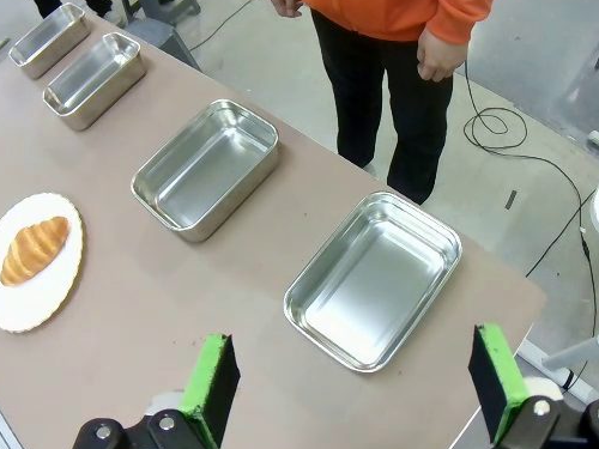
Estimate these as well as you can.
(1) How far does the camera sit from the container at (373, 278)?
Solution: Approx. 0.499 metres.
(2) How far does the camera sit from the surface at (283, 66)?
Solution: Approx. 1.928 metres.
(3) How far does the camera sit from the surface at (146, 220)?
Solution: Approx. 0.575 metres.
